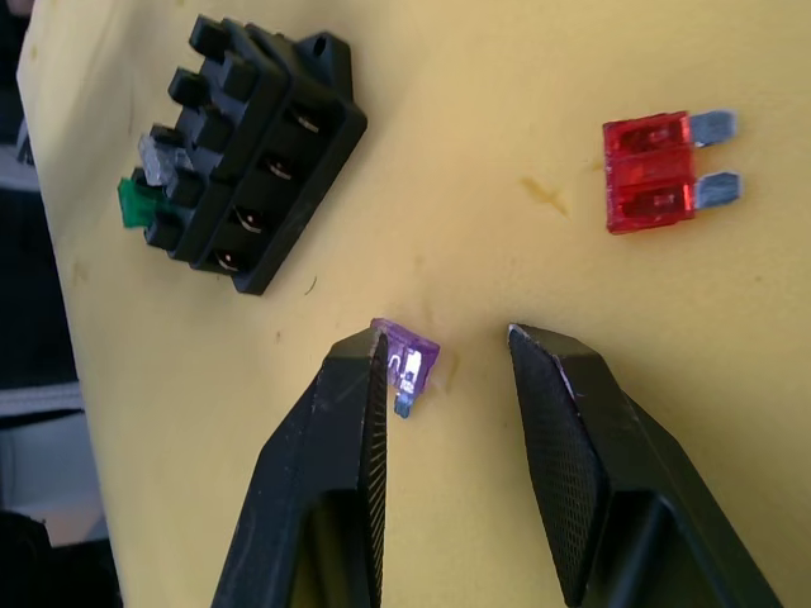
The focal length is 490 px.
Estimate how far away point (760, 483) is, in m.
0.067
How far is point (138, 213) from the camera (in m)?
0.136
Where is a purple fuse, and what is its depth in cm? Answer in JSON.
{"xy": [412, 354], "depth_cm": 10.6}
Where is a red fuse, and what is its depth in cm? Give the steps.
Pixel: (649, 151)
Edges: (666, 114), (674, 221)
Apparent size = √((674 − 666)² + (221 − 114)²) = 107 px
True size ≈ 1.7 cm
Depth = focal length × true size / apparent size = 490 × 1.7 / 107 = 7.8 cm
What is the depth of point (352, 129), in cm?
12.6
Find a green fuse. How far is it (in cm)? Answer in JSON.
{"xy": [140, 202], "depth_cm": 13.8}
